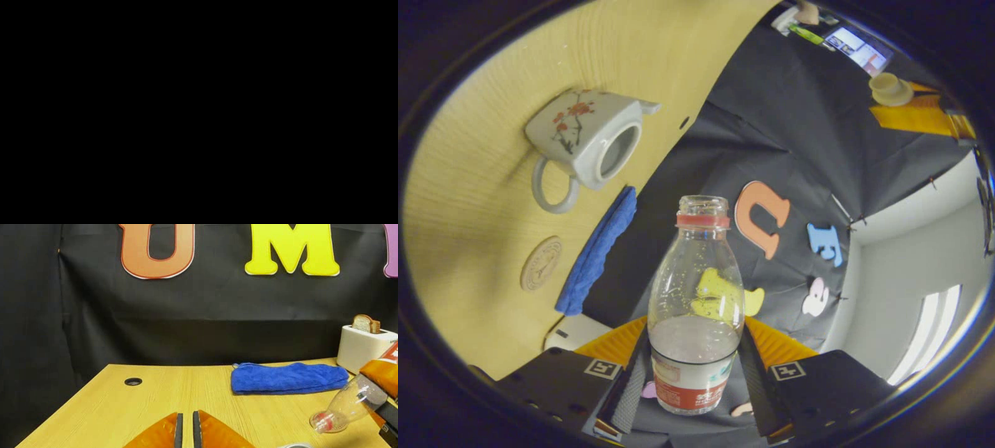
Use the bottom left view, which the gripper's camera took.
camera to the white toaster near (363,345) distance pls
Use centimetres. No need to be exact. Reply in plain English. The depth of the white toaster near (363,345) is 54 centimetres.
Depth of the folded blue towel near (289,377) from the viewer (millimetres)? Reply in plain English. The distance between the lens and the folded blue towel near (289,377) is 576 millimetres.
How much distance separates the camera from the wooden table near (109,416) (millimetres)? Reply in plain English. The z-distance from the camera to the wooden table near (109,416) is 424 millimetres.
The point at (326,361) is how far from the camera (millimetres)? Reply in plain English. The z-distance from the camera to the point at (326,361) is 704 millimetres.
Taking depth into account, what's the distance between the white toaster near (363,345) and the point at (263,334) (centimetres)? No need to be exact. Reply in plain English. A string stretched from the white toaster near (363,345) to the point at (263,334) would measure 34 centimetres.
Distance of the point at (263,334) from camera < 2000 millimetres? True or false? true
